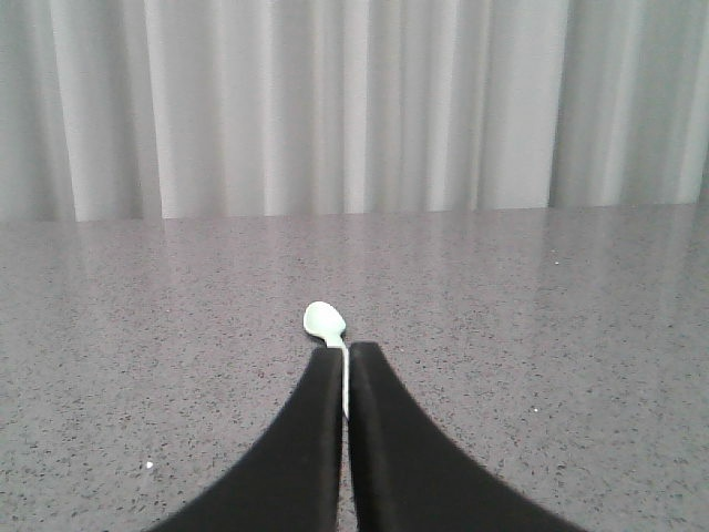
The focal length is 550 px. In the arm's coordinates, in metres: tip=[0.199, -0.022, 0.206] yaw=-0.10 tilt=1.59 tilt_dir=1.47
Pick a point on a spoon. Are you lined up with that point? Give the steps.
Spoon: at (324, 321)
Where the gripper would land, going straight down: below the image
Offset right in the image: about -0.009 m
Offset up in the image: about 0.274 m
Image right, in the arm's axes = (cos(yaw), sin(yaw)) = (cos(-0.10), sin(-0.10)) = (0.995, -0.100)
Image up, in the arm's axes = (-sin(yaw), cos(yaw)) = (0.100, 0.995)
Move = offset right * image right + offset up * image up = -0.009 * (0.995, -0.100) + 0.274 * (0.100, 0.995) = (0.018, 0.274) m
Goal = tip + move = (0.199, -0.022) + (0.018, 0.274) = (0.217, 0.252) m
Distance to move = sqrt(0.018^2 + 0.274^2) = 0.275 m
Lined up (within 0.02 m)? 0.275 >= 0.02, so no
